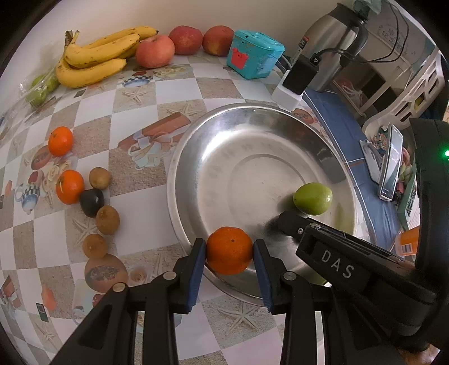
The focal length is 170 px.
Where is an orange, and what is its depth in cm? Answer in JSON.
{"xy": [229, 250], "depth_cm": 10.9}
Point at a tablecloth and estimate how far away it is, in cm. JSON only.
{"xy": [135, 213], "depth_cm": 15.1}
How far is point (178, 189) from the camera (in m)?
0.141
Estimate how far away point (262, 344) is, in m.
0.133
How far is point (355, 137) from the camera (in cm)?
30.7
